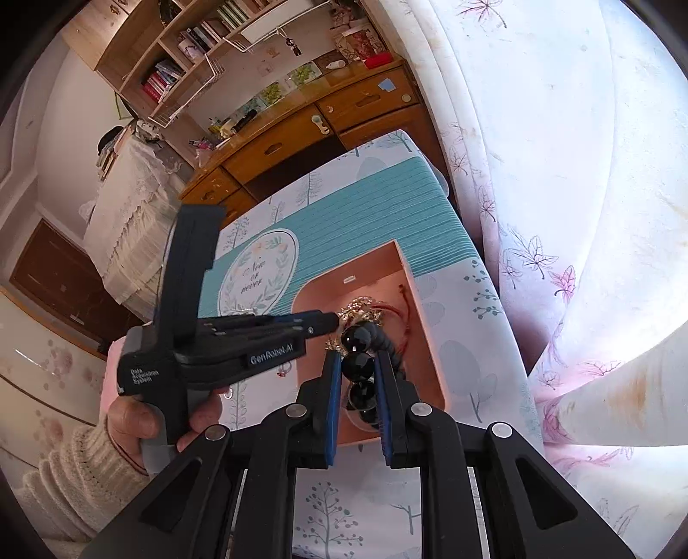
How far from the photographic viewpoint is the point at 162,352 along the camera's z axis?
10.6cm

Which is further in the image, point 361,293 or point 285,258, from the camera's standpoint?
point 285,258

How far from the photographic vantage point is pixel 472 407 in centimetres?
19.7

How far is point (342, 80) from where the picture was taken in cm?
70.6

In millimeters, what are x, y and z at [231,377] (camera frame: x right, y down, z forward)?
(-63, 42, 120)

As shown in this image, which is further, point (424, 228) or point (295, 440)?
point (424, 228)

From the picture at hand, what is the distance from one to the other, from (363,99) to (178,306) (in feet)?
3.091

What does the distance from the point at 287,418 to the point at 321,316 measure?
0.149m

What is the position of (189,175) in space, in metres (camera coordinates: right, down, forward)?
(-0.953, -0.693, 1.178)

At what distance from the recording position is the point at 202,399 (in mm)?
130

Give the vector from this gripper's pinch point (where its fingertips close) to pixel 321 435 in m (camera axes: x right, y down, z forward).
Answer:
(-0.011, 0.006, -0.057)

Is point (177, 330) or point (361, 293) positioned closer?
point (177, 330)

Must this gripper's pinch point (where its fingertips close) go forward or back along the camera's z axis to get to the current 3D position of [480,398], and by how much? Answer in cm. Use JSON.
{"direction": "forward", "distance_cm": 6.8}

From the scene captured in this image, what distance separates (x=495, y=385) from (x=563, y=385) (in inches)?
6.95

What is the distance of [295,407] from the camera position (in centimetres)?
7.9

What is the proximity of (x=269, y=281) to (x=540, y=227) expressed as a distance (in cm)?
41.5

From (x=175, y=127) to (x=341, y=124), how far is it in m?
1.031

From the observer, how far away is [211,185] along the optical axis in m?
1.021

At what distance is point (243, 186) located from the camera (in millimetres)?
1055

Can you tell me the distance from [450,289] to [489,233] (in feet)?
1.427

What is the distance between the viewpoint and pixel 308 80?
41.02 inches

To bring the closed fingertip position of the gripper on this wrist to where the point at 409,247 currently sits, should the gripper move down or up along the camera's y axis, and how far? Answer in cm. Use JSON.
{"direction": "up", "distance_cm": 9.5}

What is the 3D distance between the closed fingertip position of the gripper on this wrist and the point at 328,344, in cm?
16.0

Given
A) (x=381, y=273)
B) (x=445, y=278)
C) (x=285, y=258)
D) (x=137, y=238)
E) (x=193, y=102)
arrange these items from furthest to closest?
1. (x=137, y=238)
2. (x=193, y=102)
3. (x=285, y=258)
4. (x=381, y=273)
5. (x=445, y=278)

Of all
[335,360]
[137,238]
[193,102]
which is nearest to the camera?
[335,360]

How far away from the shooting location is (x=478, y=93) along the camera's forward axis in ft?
0.676

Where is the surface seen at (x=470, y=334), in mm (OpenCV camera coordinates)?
(108, 36, 228)
